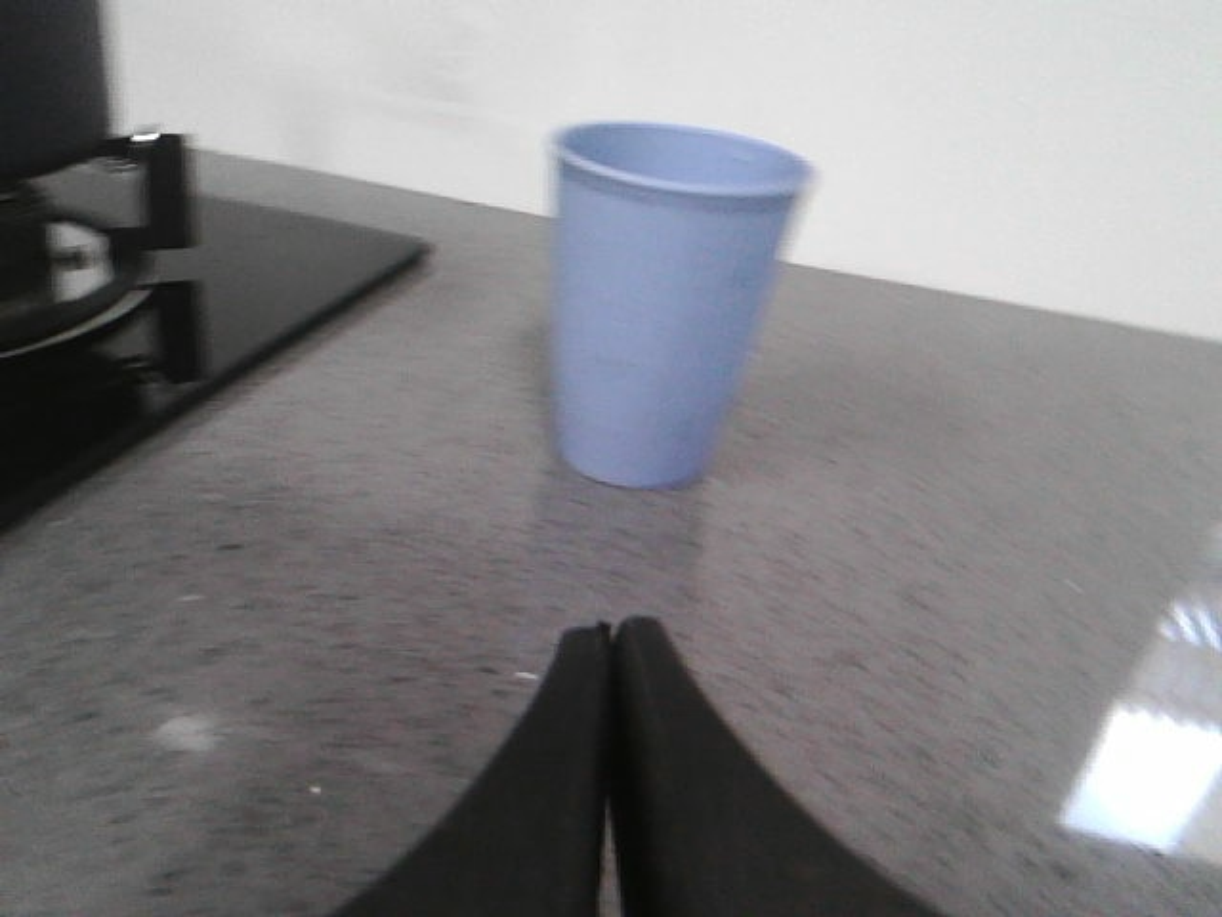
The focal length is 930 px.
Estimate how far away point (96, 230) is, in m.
0.410
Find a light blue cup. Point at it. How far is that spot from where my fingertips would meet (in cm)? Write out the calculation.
Where the fingertips would meet: at (623, 692), depth ≈ 11.7 cm
Light blue cup: at (673, 211), depth ≈ 26.0 cm
Ahead = object depth - fingertip depth = 26.0 - 11.7 = 14.3 cm
Right of the fingertips ≈ 1.5 cm
Down from the fingertips ≈ -9.5 cm
Total distance = √(ahead² + right² + down²) = √(14.3² + 1.5² + (-9.5)²) = 17.2 cm
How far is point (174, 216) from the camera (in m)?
0.408
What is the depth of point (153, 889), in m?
0.176
